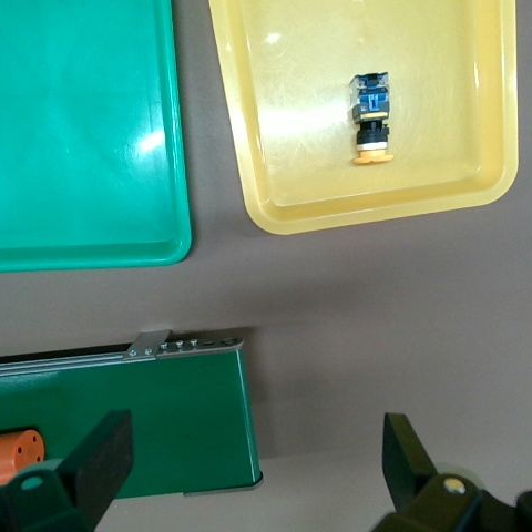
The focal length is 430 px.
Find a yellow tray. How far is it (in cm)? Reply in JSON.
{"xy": [293, 54], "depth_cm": 40.7}
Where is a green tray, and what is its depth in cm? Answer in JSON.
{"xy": [59, 174], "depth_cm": 42.9}
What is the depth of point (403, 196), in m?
0.432
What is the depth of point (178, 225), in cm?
42.9
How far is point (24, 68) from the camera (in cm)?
40.6
